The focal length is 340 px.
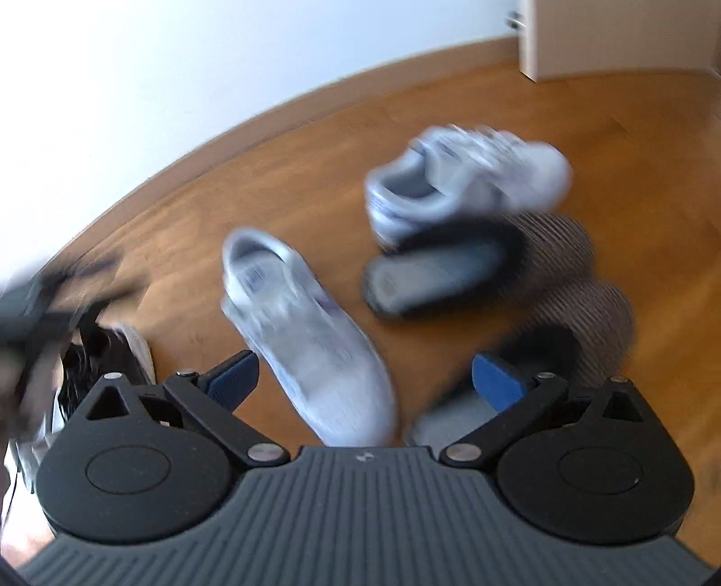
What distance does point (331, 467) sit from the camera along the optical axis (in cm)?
5.6

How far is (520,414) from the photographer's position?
72mm

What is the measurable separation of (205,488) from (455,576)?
0.136 feet

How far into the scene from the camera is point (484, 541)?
38 mm

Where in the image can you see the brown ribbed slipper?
(581, 293)

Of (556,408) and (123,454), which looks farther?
(556,408)

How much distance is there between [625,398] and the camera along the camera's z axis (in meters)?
0.071

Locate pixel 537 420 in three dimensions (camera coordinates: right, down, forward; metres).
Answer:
(0.042, 0.030, 0.070)

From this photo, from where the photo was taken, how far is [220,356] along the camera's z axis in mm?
254

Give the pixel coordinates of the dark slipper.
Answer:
[442,271]

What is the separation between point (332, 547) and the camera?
38 millimetres

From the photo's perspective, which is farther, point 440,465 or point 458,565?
point 440,465

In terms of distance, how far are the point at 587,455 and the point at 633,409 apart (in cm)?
3.3

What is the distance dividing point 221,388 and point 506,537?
0.306 feet

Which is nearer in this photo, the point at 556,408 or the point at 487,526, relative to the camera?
the point at 487,526

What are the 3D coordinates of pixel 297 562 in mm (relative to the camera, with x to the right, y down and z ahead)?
(-9, 36, 34)

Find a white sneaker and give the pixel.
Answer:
(311, 334)

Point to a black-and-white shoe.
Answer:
(108, 361)

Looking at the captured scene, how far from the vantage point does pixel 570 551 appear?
0.032m

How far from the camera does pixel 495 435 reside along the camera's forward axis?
6.5 cm

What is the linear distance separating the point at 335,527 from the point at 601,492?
0.047 meters
